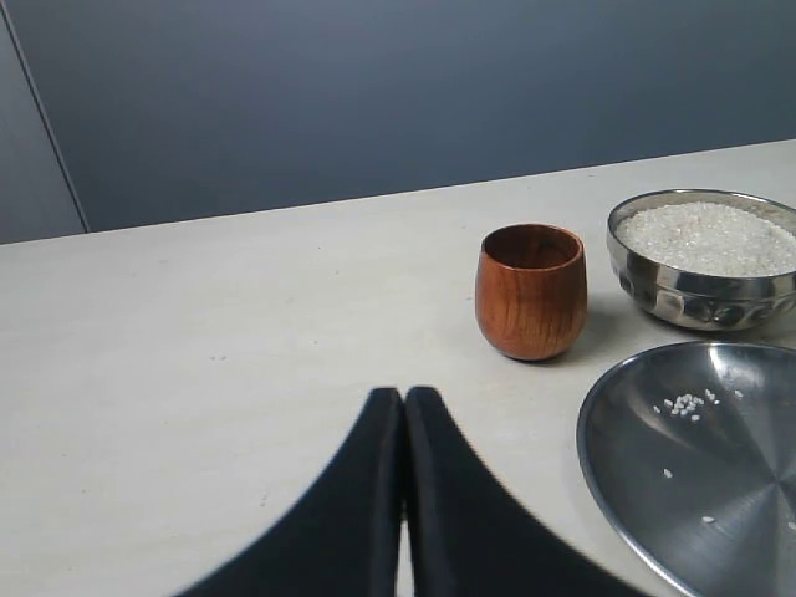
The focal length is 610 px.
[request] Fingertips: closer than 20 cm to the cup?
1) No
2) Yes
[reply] 1) No
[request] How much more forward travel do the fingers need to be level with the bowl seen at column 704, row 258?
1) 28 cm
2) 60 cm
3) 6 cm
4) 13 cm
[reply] 1) 28 cm
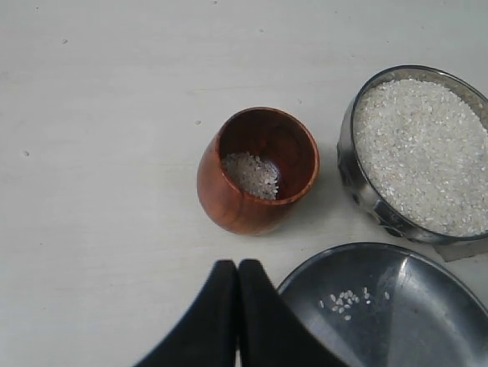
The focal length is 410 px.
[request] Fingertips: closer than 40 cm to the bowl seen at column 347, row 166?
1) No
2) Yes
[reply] 2) Yes
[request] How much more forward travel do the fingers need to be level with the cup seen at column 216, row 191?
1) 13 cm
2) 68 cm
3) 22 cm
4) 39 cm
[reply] 1) 13 cm
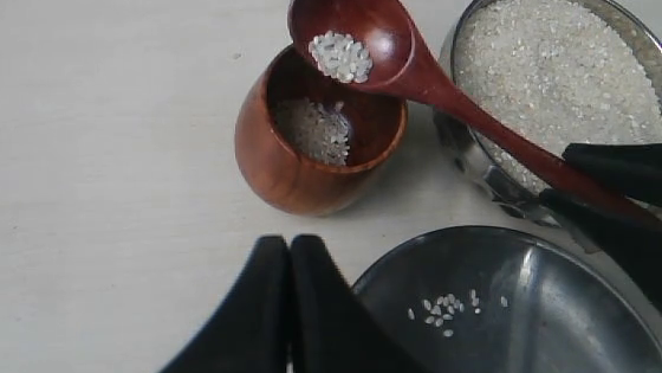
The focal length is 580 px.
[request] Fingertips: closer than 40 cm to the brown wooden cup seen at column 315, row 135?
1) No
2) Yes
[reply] 2) Yes
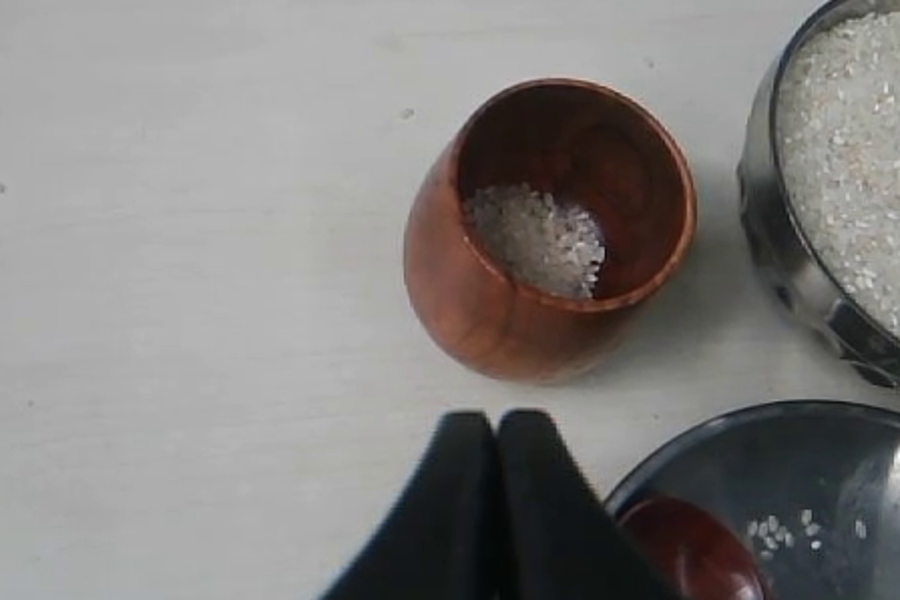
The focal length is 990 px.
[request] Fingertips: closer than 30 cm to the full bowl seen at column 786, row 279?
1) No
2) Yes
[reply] 2) Yes
